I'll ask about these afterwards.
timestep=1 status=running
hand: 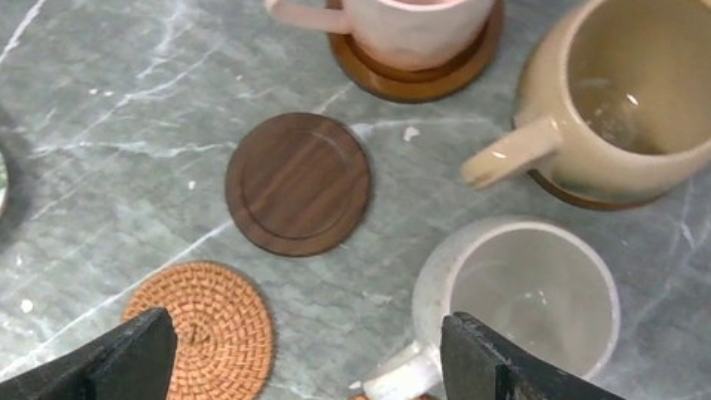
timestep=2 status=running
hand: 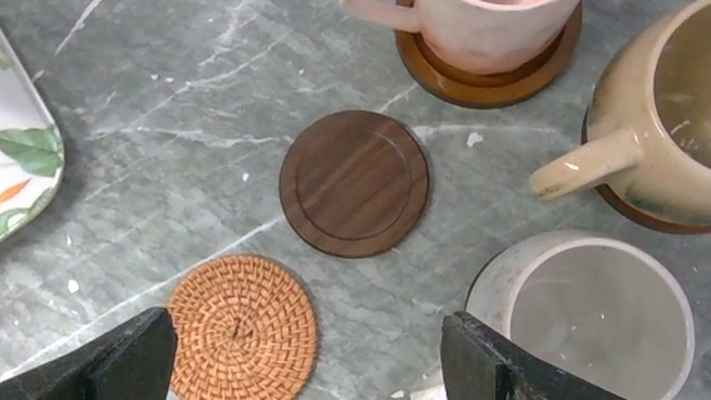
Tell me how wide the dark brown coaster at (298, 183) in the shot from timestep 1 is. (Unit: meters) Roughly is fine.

It measures about 0.09 m.

